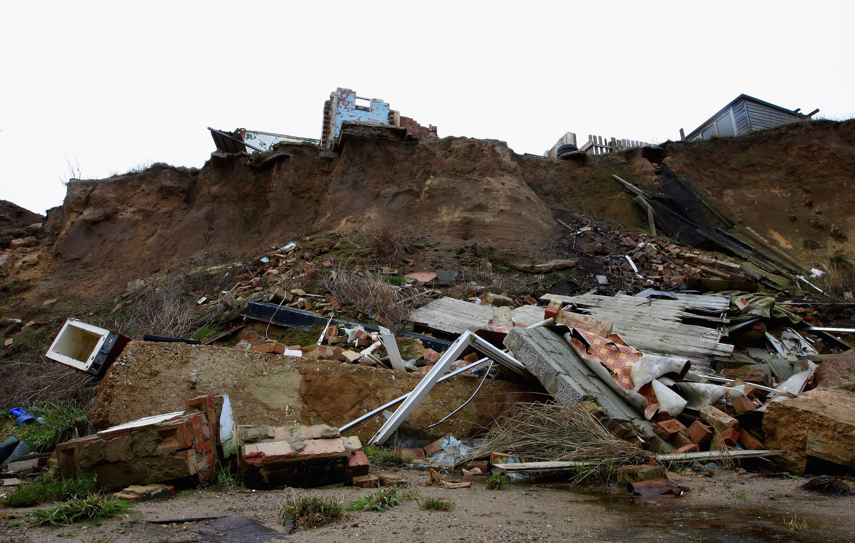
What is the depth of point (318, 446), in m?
2.96
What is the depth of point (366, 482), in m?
2.90
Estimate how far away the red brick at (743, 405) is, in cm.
391.6
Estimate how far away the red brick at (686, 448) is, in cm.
356.2
